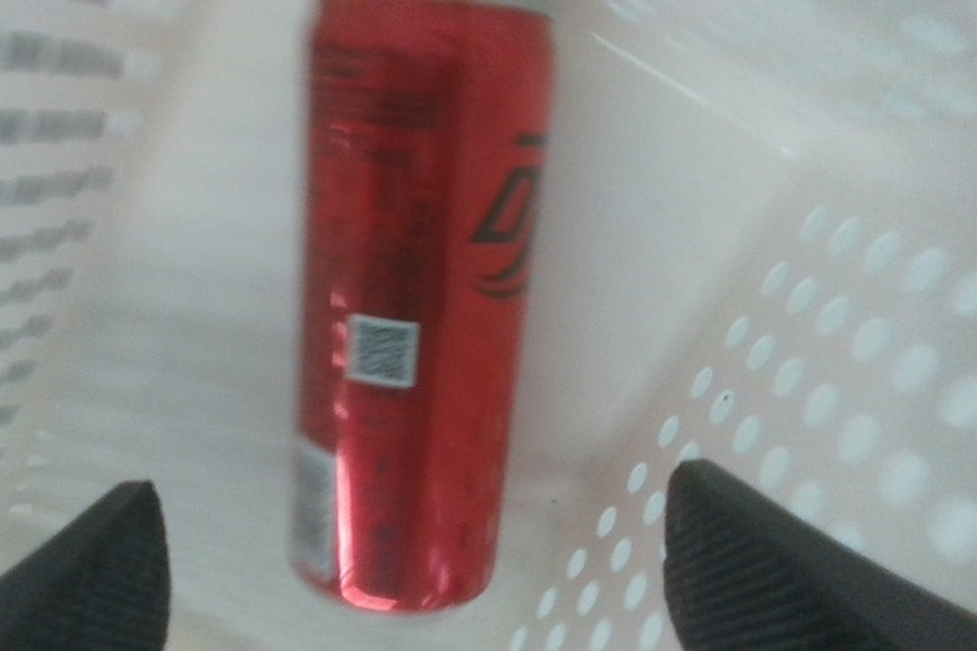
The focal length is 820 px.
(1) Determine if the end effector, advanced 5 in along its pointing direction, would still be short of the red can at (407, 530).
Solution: no
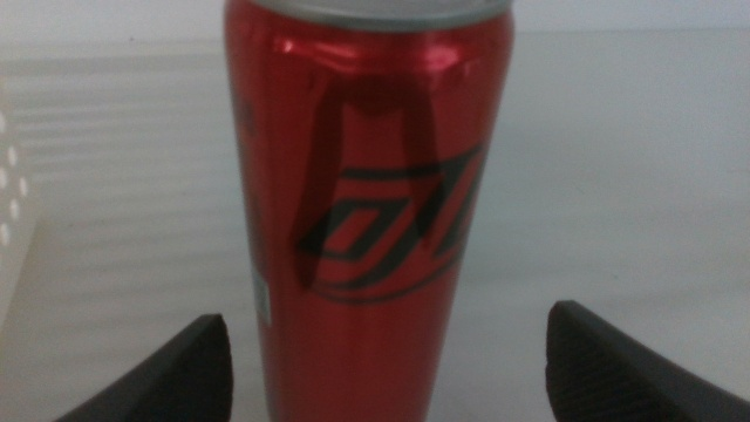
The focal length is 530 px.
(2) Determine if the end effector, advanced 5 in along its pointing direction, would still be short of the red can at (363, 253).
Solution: no
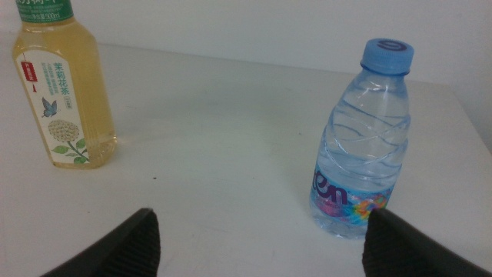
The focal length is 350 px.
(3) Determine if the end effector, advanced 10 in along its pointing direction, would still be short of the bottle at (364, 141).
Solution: no
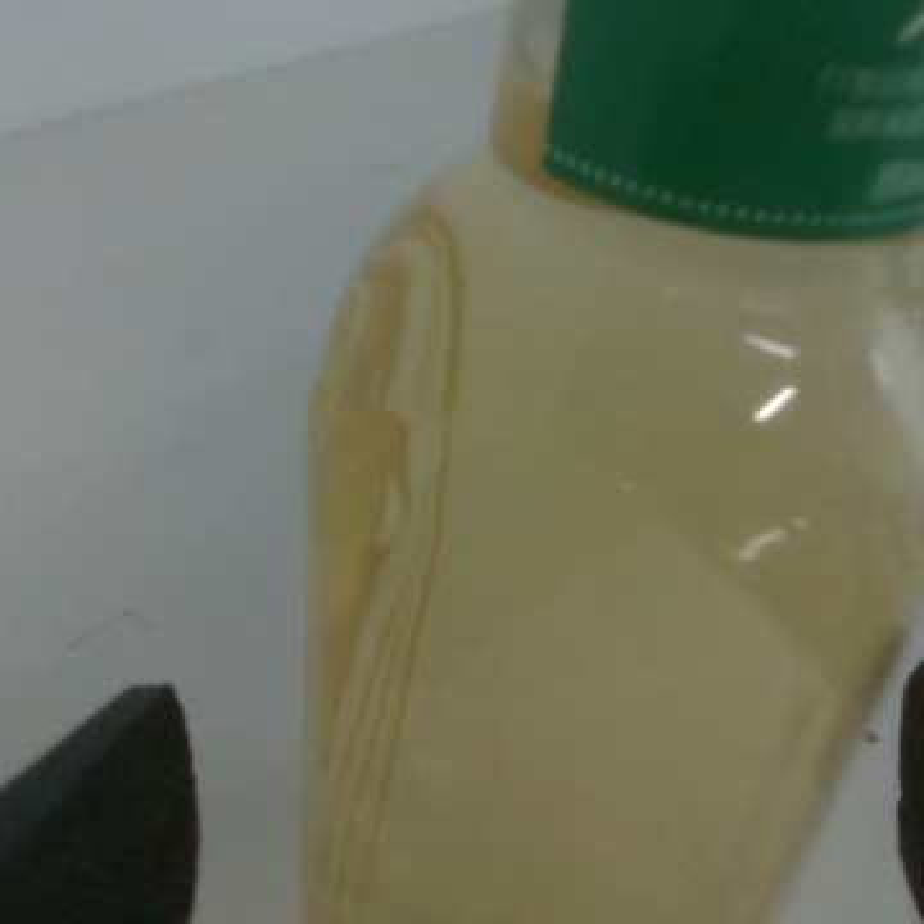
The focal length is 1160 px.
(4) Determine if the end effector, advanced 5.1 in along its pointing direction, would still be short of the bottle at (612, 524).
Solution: yes
